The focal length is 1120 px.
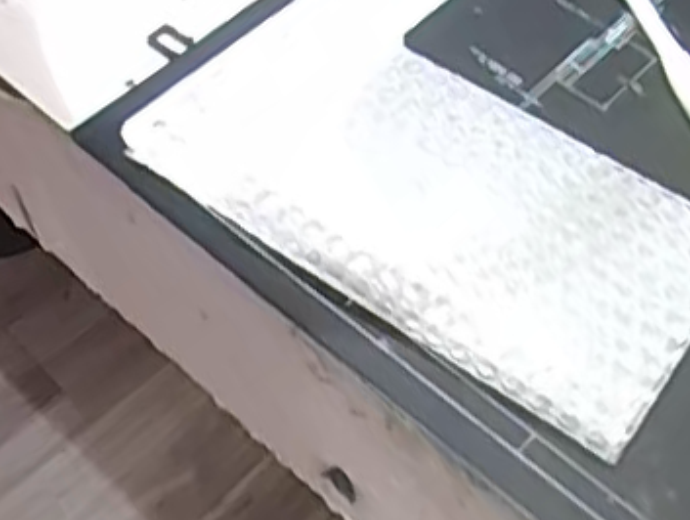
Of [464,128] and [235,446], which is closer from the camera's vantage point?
[464,128]

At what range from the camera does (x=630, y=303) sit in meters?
0.32

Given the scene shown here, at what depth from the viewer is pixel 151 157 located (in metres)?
0.34

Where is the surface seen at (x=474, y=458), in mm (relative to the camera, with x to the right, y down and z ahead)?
(34, 53, 296)

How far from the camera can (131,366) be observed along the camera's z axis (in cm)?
121.2

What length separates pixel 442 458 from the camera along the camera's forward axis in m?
0.30

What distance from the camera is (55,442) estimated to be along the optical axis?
3.790 feet

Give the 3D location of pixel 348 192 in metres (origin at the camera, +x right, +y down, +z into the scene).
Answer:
(0.001, -0.020, 0.335)

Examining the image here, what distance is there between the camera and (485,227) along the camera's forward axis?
0.33m

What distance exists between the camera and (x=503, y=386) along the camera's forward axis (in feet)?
0.99

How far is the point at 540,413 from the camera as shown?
0.981 feet

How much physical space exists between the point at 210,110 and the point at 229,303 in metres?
0.06

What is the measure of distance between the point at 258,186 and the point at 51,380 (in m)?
0.93

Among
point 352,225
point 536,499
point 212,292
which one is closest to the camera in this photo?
point 536,499

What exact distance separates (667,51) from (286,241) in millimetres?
154

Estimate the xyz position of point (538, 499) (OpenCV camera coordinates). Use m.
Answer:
(0.050, 0.062, 0.290)

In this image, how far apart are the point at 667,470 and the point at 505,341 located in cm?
5.5

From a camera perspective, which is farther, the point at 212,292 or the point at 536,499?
the point at 212,292

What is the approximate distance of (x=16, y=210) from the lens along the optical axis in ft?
1.53

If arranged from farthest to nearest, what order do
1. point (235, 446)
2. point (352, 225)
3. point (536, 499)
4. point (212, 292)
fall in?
point (235, 446), point (212, 292), point (352, 225), point (536, 499)

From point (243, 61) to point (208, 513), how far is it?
81.7 centimetres

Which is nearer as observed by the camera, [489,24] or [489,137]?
[489,137]

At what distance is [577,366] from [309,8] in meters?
0.16
